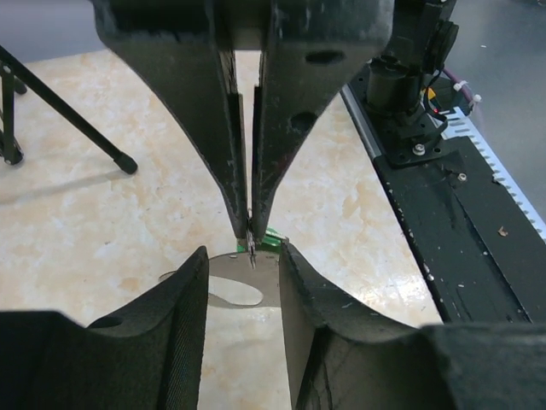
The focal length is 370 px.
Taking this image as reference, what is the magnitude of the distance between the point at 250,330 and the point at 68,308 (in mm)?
178

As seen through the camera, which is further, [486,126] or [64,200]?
[486,126]

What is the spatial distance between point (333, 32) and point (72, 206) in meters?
0.421

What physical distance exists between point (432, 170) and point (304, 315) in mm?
378

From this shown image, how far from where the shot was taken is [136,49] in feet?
0.226

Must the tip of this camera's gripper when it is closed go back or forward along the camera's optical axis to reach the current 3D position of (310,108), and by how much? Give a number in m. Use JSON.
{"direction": "back", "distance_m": 0.052}

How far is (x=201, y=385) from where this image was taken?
11.86 inches

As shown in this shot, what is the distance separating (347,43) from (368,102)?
0.421 m

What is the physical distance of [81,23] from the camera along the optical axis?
1.965ft

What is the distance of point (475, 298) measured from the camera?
33.7 centimetres

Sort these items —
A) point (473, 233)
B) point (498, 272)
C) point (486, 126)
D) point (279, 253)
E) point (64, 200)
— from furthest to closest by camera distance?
1. point (486, 126)
2. point (64, 200)
3. point (473, 233)
4. point (498, 272)
5. point (279, 253)

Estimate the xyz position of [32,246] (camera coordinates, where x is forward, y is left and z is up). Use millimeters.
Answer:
(380, 261, -45)

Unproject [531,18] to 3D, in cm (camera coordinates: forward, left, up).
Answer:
(57.6, -38.5, 27.9)

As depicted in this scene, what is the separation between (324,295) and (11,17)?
729 mm

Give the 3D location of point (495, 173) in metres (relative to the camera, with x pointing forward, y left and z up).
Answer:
(0.411, -0.238, 0.033)

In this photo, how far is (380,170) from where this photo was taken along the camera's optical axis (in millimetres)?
424

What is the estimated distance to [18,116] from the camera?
50.3 centimetres

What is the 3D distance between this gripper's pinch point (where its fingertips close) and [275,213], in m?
0.248

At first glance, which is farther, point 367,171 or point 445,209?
point 367,171

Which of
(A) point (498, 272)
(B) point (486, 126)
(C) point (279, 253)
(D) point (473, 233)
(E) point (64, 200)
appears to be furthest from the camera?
(B) point (486, 126)

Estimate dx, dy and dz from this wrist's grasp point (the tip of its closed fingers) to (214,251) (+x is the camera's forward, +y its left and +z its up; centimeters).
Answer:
(22.3, 4.9, -2.8)

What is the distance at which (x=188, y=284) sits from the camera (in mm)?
98

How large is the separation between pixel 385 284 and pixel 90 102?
0.460 meters

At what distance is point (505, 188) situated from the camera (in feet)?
1.310

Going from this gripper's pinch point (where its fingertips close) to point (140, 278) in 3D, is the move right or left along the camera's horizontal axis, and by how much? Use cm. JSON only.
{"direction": "left", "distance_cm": 12.1}

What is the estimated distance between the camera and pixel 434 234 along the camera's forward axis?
1.229ft

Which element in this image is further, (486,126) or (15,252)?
(486,126)
